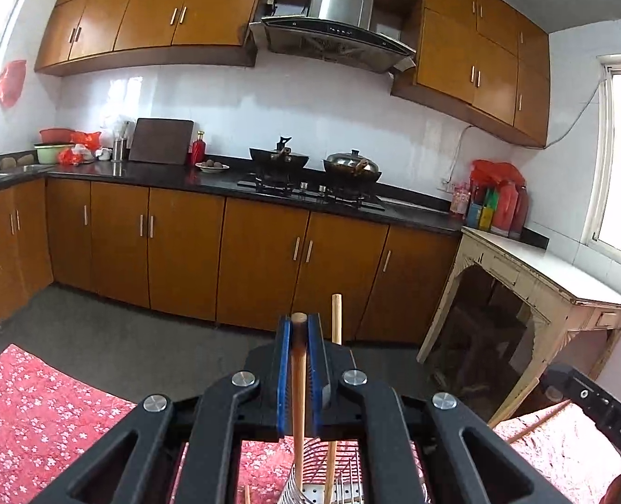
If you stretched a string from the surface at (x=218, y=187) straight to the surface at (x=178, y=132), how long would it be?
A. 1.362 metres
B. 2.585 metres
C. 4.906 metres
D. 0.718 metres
D. 0.718 metres
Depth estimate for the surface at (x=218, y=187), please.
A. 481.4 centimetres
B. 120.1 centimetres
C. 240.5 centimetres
B. 120.1 centimetres
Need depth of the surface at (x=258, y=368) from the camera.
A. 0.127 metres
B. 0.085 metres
B. 0.085 metres
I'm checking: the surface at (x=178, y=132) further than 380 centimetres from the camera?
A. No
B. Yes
A. No
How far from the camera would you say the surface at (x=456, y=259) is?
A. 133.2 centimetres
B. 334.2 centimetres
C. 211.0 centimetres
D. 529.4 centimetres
A. 133.2 centimetres
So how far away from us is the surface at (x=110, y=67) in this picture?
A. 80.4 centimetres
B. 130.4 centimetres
B. 130.4 centimetres
